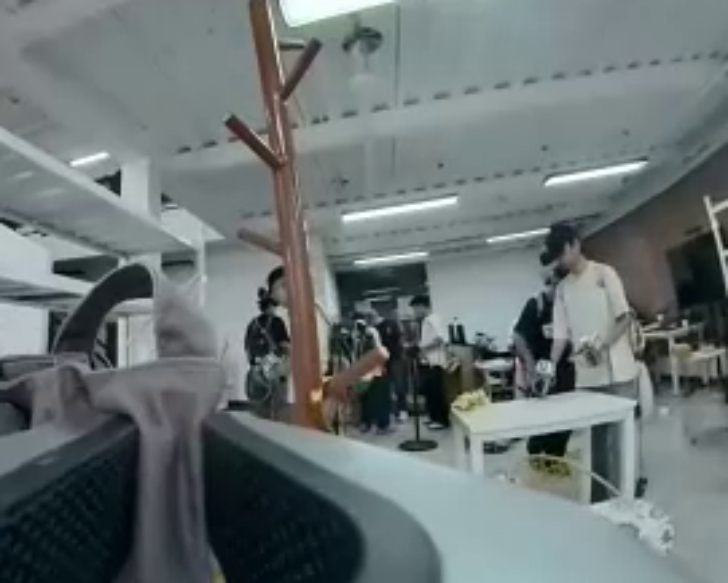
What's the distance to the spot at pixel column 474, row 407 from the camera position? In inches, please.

about 97.1 inches

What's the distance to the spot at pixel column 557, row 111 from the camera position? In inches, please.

about 141.4 inches

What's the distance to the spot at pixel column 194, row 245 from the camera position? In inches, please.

about 93.3 inches

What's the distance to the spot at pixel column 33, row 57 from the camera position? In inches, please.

about 58.5 inches

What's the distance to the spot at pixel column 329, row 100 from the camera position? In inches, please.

about 114.7 inches

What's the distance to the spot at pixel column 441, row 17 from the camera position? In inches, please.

about 88.8 inches

